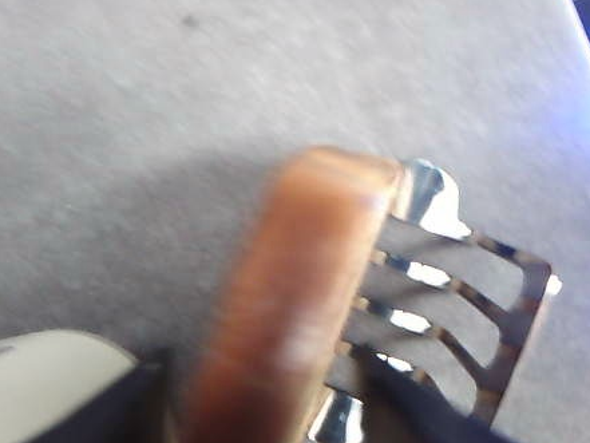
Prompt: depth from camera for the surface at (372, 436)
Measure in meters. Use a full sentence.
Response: The distance between the lens and the surface at (372, 436) is 0.115 metres.

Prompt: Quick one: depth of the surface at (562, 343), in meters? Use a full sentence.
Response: Looking through the camera, the surface at (562, 343) is about 0.228 metres away.

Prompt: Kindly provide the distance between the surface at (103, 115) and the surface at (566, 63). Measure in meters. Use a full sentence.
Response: distance from the surface at (103, 115) to the surface at (566, 63) is roughly 0.177 metres

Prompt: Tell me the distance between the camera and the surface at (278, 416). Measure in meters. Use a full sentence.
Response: Along the camera's viewing axis, the surface at (278, 416) is 0.104 metres out.

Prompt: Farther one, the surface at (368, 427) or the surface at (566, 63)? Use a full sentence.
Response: Of the two, the surface at (368, 427) and the surface at (566, 63), the farther is the surface at (566, 63).

